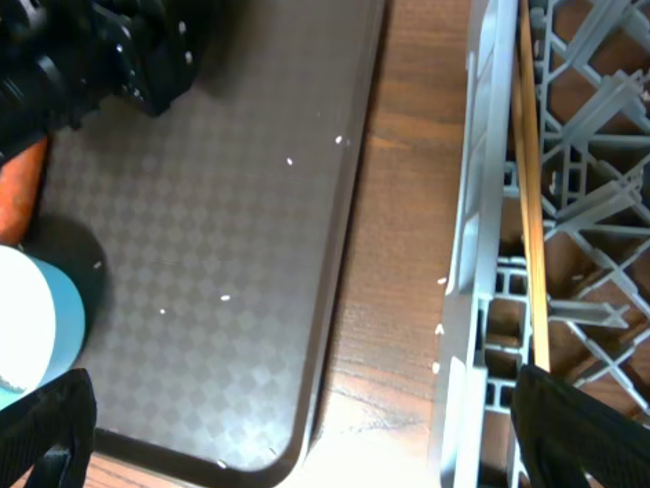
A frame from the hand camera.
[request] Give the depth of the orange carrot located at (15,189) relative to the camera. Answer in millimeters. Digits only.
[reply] 347
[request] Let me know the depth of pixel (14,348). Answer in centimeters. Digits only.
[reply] 33.8
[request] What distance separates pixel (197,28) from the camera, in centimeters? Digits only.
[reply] 29.3
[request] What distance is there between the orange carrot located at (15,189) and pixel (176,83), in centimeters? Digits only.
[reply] 17.6
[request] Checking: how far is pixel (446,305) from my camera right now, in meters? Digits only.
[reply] 0.285
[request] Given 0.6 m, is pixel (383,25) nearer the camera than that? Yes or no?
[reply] Yes.
